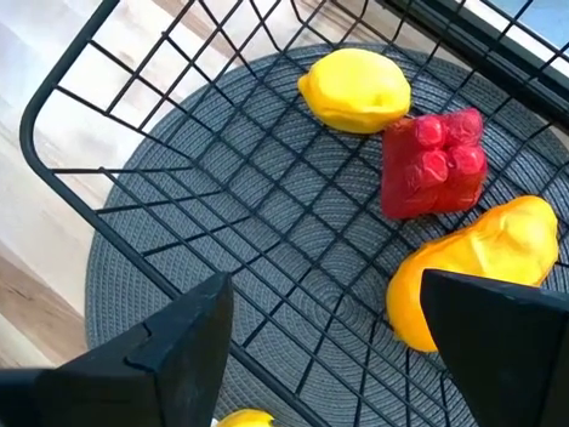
Prompt: Looking from the bottom of the picture upward, is the red pepper near (434, 159) seen later than the lemon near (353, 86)?
Response: No.

Prompt: The red pepper near (434, 159) sits toward which compass direction, west or east, if this photo was taken with the camera level and looking north?
Response: East.

Prompt: If the robot collected items in top-down order as shown in the photo, which of the red pepper near (434, 159) or the lemon would be collected later?
Response: The red pepper.

Prompt: After mirroring the image left-to-right, on which side of the gripper, right or left, would the red pepper near (434, 159) sit?
Response: Left.

